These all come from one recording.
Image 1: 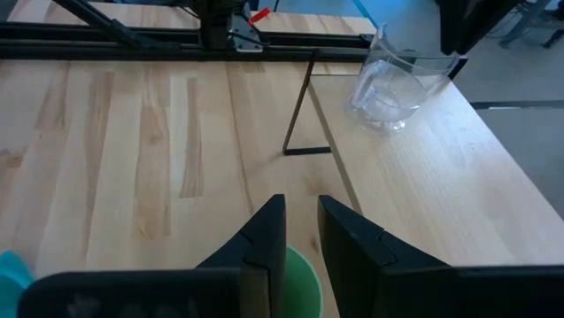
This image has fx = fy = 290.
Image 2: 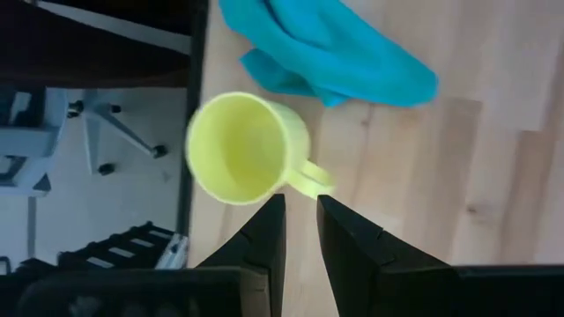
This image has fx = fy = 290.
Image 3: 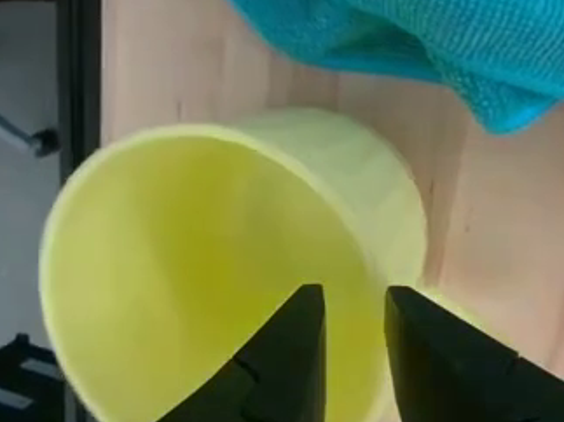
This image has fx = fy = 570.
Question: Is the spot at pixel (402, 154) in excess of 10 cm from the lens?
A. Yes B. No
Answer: A

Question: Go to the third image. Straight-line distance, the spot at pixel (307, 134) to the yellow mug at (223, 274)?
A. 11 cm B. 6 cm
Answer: B

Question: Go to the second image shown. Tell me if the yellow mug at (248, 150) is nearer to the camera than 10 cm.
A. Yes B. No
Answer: B

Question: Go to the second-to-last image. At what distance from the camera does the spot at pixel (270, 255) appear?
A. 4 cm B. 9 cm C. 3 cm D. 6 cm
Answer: D

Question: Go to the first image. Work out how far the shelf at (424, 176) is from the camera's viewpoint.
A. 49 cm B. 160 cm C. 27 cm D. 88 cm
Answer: C

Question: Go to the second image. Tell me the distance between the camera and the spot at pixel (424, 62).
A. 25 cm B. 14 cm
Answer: A

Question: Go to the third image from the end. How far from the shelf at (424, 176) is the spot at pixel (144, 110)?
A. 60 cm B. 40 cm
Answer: B

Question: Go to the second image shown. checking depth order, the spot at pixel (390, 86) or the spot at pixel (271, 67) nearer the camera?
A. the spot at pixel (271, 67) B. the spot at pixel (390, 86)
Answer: B

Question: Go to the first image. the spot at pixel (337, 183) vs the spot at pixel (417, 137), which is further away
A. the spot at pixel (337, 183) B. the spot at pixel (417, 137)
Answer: A

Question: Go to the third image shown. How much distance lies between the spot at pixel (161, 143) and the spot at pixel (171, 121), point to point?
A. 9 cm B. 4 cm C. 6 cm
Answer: A

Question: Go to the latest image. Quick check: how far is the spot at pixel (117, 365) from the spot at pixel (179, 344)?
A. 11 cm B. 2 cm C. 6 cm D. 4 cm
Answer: B

